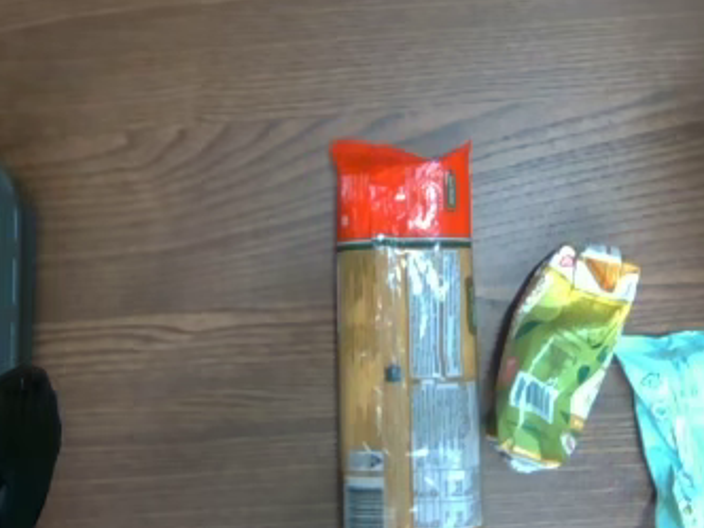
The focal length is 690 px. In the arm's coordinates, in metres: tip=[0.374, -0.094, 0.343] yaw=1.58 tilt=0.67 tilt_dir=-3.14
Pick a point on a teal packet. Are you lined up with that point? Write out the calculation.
Teal packet: at (685, 365)
Going straight down, the gripper lands at: (399, 337)
Gap right in the picture ≈ 0.174 m
Gap up in the picture ≈ -0.015 m
Picture right, in the arm's axes = (cos(yaw), sin(yaw)) = (cos(1.58), sin(1.58)) = (-0.009, 1.000)
Picture up, in the arm's axes = (-sin(yaw), cos(yaw)) = (-1.000, -0.009)
Move = gap right × picture right + gap up × picture up = 0.174 × (-0.009, 1.000) + (-0.015) × (-1.000, -0.009) = (0.013, 0.174) m
Target = tip + move = (0.374, -0.094) + (0.013, 0.174) = (0.387, 0.080) m
Length of the move = √(0.013² + 0.174²) = 0.174 m
Lined up (within 0.02 m)? 0.174 ≥ 0.02, so no
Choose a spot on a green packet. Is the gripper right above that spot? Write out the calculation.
Green packet: at (577, 297)
Going straight down, the gripper lands at: (399, 337)
Gap right in the picture ≈ 0.104 m
Gap up in the picture ≈ 0.025 m
Picture right, in the arm's axes = (cos(yaw), sin(yaw)) = (cos(1.58), sin(1.58)) = (-0.009, 1.000)
Picture up, in the arm's axes = (-sin(yaw), cos(yaw)) = (-1.000, -0.009)
Move = gap right × picture right + gap up × picture up = 0.104 × (-0.009, 1.000) + 0.025 × (-1.000, -0.009) = (-0.026, 0.104) m
Target = tip + move = (0.374, -0.094) + (-0.026, 0.104) = (0.348, 0.010) m
Length of the move = √((-0.026)² + 0.104²) = 0.107 m
Lined up (within 0.02 m)? 0.107 ≥ 0.02, so no
